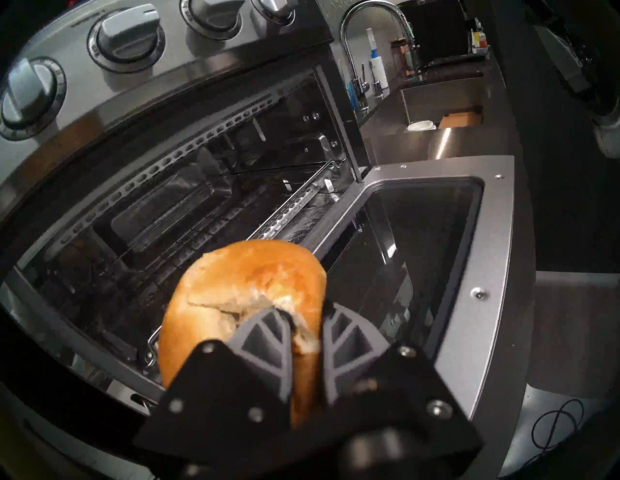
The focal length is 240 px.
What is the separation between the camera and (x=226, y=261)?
0.12 metres

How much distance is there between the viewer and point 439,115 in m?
1.08

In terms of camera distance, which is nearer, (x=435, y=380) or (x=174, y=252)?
(x=435, y=380)

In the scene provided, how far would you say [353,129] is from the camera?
0.32 meters

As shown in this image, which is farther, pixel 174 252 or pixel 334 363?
pixel 174 252

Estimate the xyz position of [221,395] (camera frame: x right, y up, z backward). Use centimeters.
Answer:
(-2.4, -4.4, -6.0)

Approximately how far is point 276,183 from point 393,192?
22.4 cm

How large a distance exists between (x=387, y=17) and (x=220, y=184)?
59.05 inches

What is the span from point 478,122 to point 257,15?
110.6cm

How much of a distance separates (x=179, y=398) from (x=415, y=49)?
65.18 inches

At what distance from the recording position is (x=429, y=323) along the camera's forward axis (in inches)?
5.96

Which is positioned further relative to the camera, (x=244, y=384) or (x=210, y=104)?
(x=210, y=104)

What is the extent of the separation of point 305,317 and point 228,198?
1.465 feet

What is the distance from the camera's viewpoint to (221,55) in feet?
0.52

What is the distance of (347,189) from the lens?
0.33 metres

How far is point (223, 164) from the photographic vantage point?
487 millimetres

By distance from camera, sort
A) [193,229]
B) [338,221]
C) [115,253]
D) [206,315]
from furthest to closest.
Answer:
1. [193,229]
2. [115,253]
3. [338,221]
4. [206,315]

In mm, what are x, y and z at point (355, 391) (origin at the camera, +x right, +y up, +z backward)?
(13, -43, -62)

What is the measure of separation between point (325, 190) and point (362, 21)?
3.995 feet

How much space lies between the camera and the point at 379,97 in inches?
39.61

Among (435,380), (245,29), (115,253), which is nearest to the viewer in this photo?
(435,380)

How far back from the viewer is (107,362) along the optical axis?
0.445 ft

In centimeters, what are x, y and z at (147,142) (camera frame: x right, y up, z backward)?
(-10.9, 6.5, -14.5)
